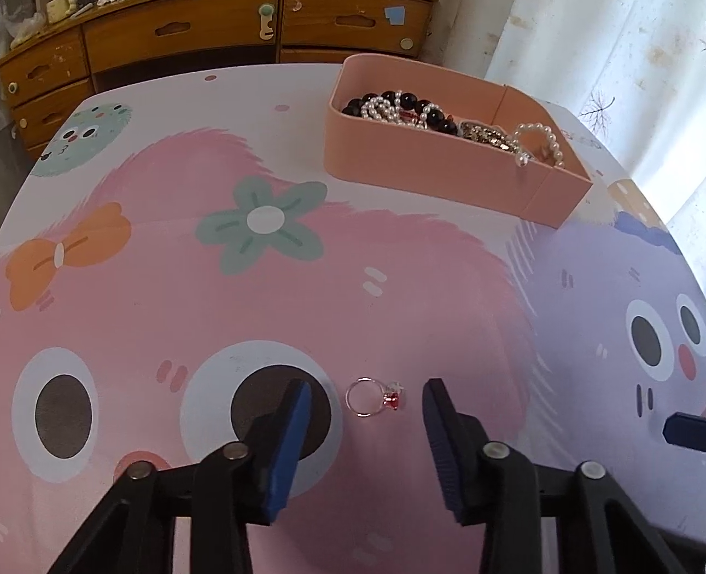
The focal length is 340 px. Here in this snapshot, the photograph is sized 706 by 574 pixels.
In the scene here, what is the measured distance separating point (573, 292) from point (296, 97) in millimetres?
273

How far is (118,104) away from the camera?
249 millimetres

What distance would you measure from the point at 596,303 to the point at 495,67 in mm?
448

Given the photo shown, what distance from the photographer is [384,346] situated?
15.2 centimetres

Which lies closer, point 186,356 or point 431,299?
point 186,356

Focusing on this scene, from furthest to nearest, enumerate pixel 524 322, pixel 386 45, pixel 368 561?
pixel 386 45, pixel 524 322, pixel 368 561

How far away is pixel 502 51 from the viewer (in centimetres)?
40.0

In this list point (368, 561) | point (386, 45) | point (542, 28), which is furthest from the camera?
point (386, 45)

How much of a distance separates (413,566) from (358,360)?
9.6 cm

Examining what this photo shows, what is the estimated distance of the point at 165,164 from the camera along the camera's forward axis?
202 mm

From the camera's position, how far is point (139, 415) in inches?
4.69

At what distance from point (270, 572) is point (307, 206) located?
187 mm

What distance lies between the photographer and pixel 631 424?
0.457 feet

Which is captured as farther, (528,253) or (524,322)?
(528,253)

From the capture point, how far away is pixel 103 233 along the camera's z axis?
0.544 ft

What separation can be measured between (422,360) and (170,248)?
14.5 cm

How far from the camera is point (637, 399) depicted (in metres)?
0.149

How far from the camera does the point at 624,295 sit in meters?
0.194

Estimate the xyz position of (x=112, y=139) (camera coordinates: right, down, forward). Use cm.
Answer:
(-20.9, -12.8, 21.6)

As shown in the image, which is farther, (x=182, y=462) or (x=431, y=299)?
(x=431, y=299)

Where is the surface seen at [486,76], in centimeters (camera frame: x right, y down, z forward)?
(22.0, -35.6, 45.3)

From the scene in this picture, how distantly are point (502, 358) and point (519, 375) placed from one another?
1.3 centimetres

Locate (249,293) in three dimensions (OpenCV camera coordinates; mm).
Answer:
(-50, 3, 158)
